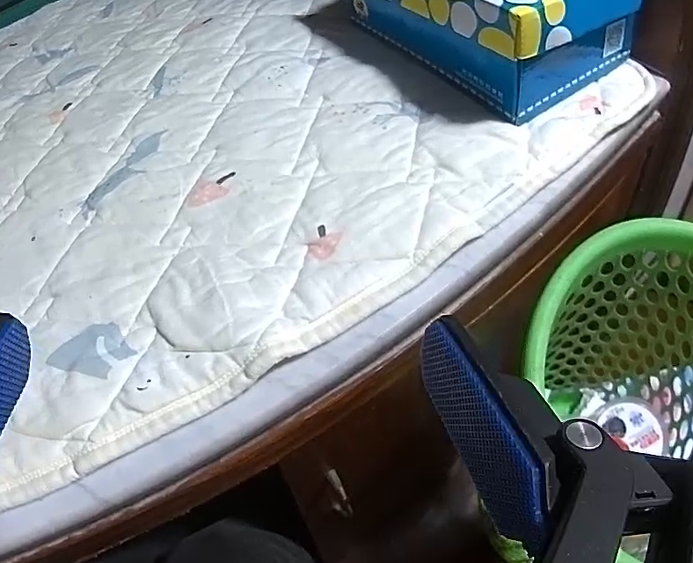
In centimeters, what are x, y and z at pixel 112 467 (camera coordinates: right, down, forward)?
(-10.6, 9.4, 23.4)

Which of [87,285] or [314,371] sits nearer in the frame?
[314,371]

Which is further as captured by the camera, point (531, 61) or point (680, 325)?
point (680, 325)

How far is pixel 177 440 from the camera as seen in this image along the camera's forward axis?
0.24 m

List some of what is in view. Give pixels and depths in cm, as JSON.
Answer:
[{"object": "green basket", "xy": [677, 256], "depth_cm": 37.7}, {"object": "blue box", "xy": [494, 18], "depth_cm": 29.9}]

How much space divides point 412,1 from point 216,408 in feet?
1.00

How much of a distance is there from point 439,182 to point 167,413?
206mm

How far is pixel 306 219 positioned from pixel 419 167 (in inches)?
3.21

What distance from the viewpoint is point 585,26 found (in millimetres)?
316

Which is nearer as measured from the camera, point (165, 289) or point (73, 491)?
point (73, 491)

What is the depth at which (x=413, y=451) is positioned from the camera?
1.612ft

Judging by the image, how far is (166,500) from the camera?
247mm

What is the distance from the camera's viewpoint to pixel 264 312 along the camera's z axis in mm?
280

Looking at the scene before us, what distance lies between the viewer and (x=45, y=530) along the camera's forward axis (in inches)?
8.45

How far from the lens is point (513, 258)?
0.32 m

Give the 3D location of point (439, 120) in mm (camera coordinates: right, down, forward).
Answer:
(68, -109, 365)

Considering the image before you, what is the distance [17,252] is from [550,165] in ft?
1.19

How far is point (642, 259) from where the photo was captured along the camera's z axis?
383mm
